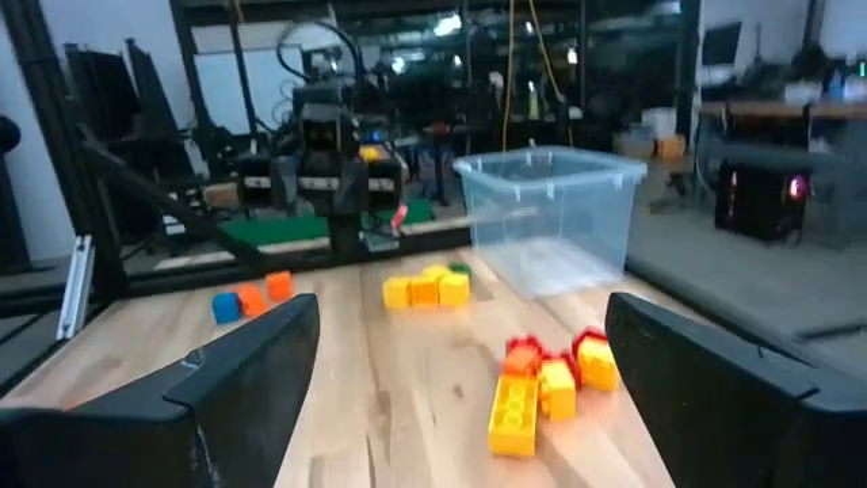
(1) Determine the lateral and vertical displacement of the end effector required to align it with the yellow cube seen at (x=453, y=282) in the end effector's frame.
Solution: right by 1.5 centimeters and down by 18.2 centimeters
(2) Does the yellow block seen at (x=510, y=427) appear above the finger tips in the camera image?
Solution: no
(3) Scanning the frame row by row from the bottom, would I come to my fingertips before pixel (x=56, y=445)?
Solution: no
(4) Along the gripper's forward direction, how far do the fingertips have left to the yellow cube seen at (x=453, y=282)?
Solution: 39.6 centimeters
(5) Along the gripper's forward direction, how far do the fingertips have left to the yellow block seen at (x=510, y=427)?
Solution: 15.1 centimeters
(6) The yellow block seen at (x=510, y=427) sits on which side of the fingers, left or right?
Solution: right
